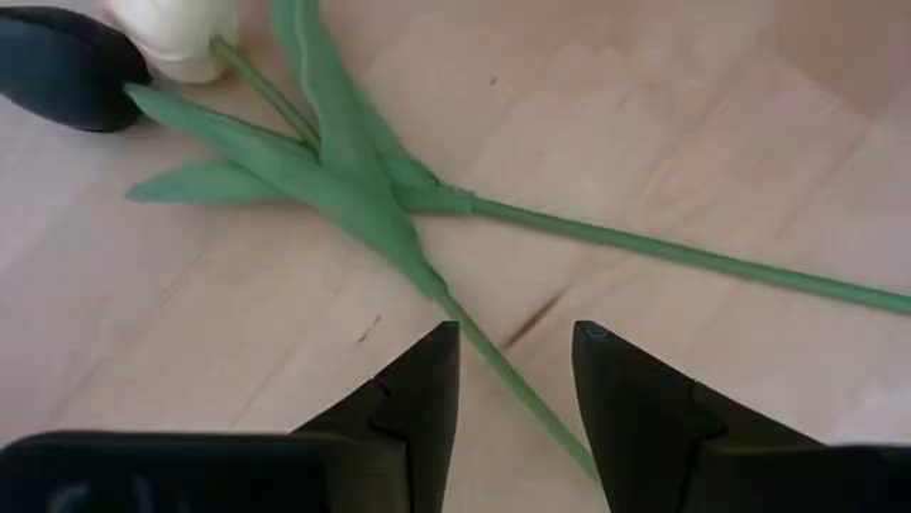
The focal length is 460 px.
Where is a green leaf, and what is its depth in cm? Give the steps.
Pixel: (207, 183)
Endpoints: (209, 163), (209, 201)
Size in pixels = 201 − 163 = 38 px
Physical size ≈ 1.2 cm
Depth = focal length × physical size ÷ size in pixels = 460 × 1.2 ÷ 38 = 14.5 cm
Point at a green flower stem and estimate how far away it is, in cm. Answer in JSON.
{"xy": [880, 299], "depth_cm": 14.6}
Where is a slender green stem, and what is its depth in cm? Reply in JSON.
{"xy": [491, 355], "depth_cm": 14.4}
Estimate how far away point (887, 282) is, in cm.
14.8
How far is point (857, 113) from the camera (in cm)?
15.5
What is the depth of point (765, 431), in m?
0.056
